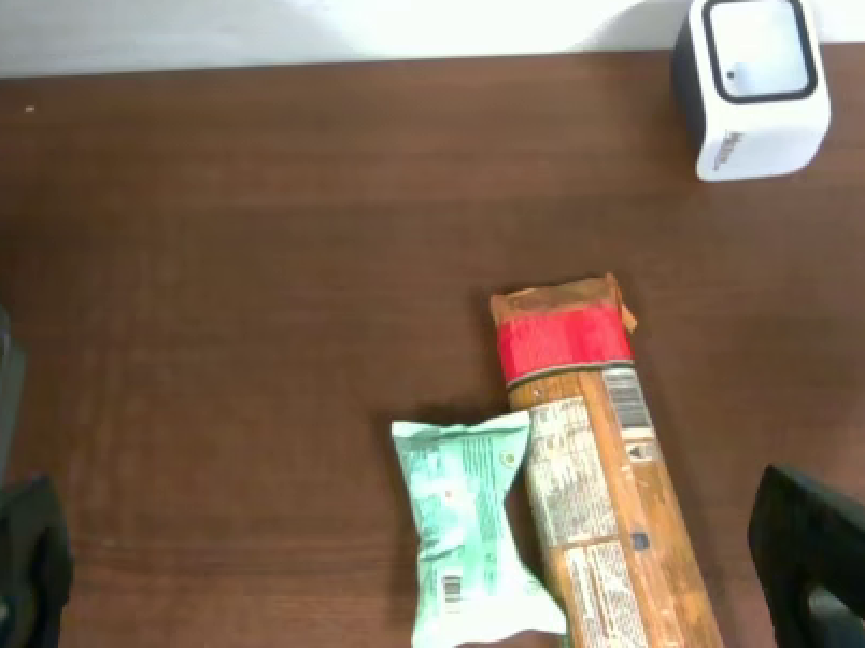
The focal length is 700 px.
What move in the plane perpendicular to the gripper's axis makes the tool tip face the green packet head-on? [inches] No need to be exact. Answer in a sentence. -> 2 in right and 10 in down should do it.
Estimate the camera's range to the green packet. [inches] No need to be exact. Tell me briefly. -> About 15 in from the camera.
